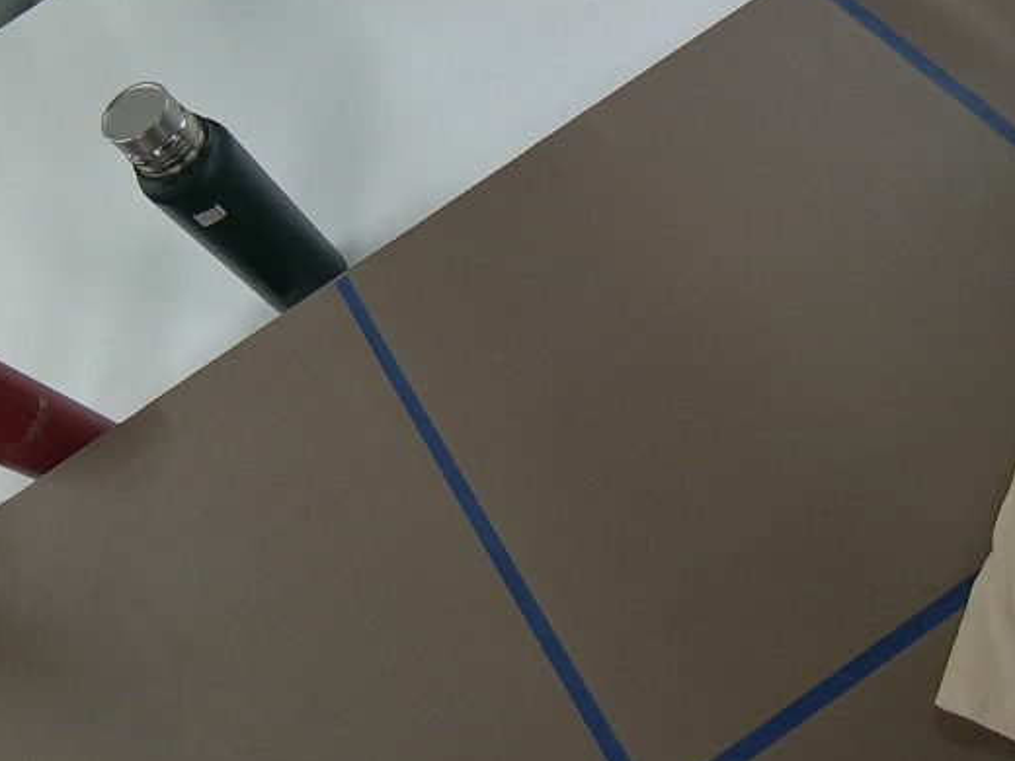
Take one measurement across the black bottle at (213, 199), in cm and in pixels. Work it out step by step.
Real span: about 6.6 cm
Endpoints: (185, 228), (253, 161)
Span in pixels = sqrt((253 - 185)^2 + (228 - 161)^2) = 95 px
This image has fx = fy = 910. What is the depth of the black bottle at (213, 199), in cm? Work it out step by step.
Distance from the camera = focal length * real span / span in pixels = 910 * 6.6 / 95 = 63.2 cm
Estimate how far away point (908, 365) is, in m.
0.513
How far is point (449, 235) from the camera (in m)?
0.630
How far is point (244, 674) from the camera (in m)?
0.530
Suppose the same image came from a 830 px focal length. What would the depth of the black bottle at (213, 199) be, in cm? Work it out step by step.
Distance from the camera = focal length * real span / span in pixels = 830 * 6.6 / 95 = 57.7 cm
